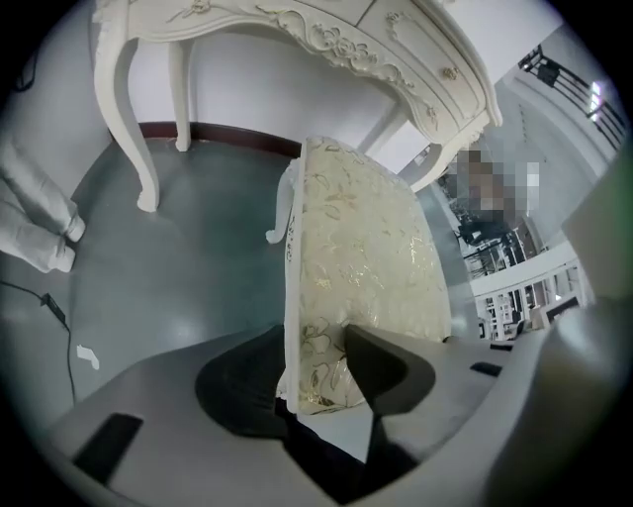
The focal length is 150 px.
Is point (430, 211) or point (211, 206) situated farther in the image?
point (430, 211)

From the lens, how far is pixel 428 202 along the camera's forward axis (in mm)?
1663

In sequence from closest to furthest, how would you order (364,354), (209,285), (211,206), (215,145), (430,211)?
(364,354) → (209,285) → (211,206) → (215,145) → (430,211)

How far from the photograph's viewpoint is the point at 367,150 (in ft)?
2.231

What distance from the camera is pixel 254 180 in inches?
25.35

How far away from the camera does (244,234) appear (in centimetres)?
54.4

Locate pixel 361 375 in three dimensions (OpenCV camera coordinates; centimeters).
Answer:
(2.7, 6.9, 7.0)

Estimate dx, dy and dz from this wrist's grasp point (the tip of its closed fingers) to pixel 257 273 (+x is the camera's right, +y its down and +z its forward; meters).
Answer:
(-0.210, 0.012, 0.406)

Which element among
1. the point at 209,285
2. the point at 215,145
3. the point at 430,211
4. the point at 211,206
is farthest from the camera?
the point at 430,211

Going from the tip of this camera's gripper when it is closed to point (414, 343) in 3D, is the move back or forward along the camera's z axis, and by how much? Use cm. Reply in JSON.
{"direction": "back", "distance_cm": 5.2}

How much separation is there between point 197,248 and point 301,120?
0.742m

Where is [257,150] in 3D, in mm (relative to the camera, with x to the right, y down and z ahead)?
(-320, -599, 718)

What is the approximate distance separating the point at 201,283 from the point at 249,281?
0.542 ft

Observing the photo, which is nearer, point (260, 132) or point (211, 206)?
point (211, 206)

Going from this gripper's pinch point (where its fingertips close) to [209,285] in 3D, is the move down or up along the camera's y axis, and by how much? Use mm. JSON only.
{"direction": "down", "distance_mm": 47}

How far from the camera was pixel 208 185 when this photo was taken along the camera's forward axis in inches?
21.28

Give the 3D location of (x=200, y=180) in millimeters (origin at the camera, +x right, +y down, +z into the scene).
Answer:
(-505, -333, 531)

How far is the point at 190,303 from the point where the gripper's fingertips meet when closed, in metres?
0.503

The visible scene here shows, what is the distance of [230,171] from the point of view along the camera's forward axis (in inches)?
23.90

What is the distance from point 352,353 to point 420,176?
613mm

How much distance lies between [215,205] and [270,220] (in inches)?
9.42

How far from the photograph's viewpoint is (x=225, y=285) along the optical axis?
45.5 cm

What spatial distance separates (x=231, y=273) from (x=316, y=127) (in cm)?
79.3

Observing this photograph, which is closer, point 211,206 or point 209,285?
point 209,285

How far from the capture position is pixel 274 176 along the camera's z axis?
0.698 meters

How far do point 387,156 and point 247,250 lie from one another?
94.7cm

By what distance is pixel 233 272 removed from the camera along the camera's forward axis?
48.2 centimetres
